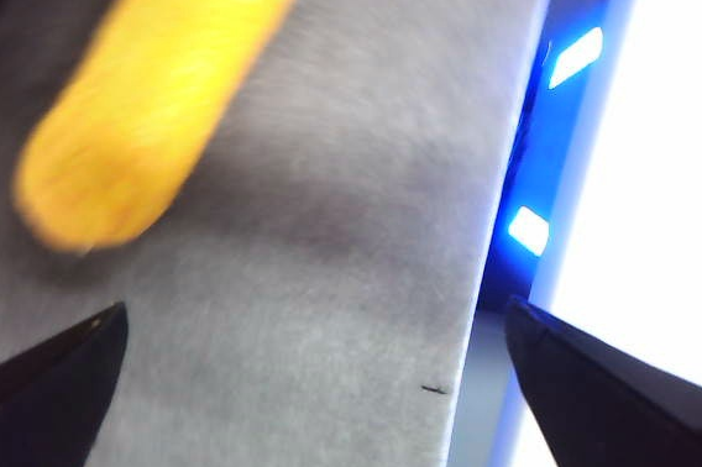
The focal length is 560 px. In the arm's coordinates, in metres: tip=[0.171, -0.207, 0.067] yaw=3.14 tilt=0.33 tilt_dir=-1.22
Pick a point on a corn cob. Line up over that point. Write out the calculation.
Corn cob: pixel (161, 83)
Where the gripper would land: (338, 276)
Error right in the image ≈ -0.047 m
Error up in the image ≈ 0.061 m
Image right, in the arm's axes = (cos(yaw), sin(yaw)) = (cos(3.14), sin(3.14)) = (-1.000, 0.002)
Image up, in the arm's axes = (-sin(yaw), cos(yaw)) = (-0.002, -1.000)
Move = error right × image right + error up × image up = -0.047 × (-1.000, 0.002) + 0.061 × (-0.002, -1.000) = (0.047, -0.061) m
Goal = tip + move = (0.171, -0.207) + (0.047, -0.061) = (0.218, -0.268) m
Length of the move = √(0.047² + (-0.061)²) = 0.077 m
Lined up already (within 0.02 m)? 0.077 ≥ 0.02, so no
